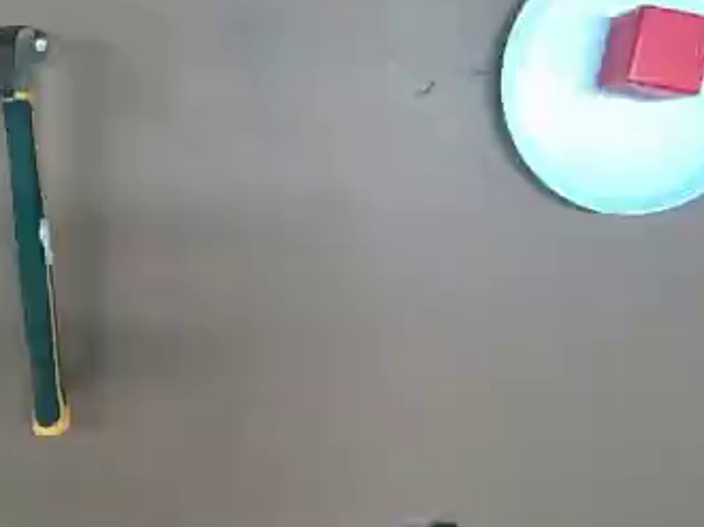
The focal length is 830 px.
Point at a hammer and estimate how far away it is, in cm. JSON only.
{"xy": [39, 261], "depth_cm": 55.2}
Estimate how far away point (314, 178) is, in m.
0.58
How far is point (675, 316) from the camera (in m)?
0.60
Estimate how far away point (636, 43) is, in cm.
52.1
